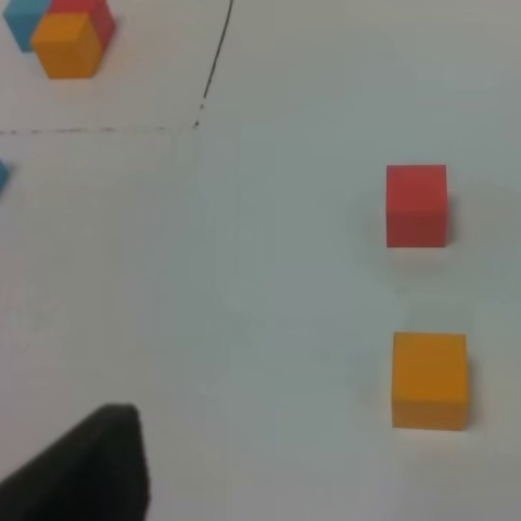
### Could you estimate how far the red block at (x=416, y=187) is from the fingertips of the gripper?
(A) 19.3 inches
(B) 12.6 inches
(B) 12.6 inches

